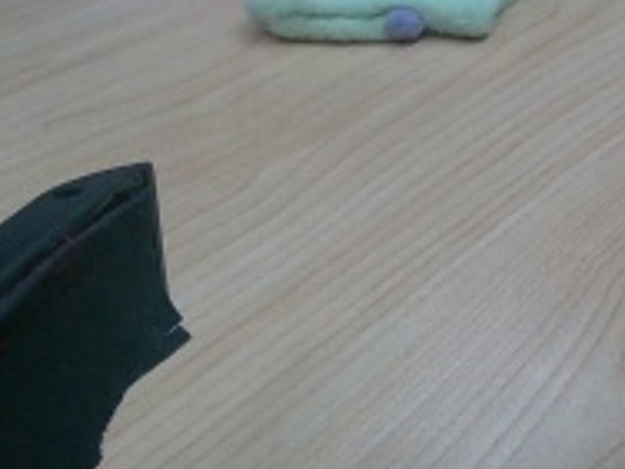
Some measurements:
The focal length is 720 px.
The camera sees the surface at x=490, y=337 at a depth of 6.6 inches.
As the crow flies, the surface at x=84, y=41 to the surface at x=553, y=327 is 10.6 inches.
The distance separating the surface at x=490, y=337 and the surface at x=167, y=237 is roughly 4.0 inches.
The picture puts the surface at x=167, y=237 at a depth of 8.7 inches.
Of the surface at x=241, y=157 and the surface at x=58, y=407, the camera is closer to the surface at x=58, y=407.
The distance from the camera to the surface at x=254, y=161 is 9.6 inches.
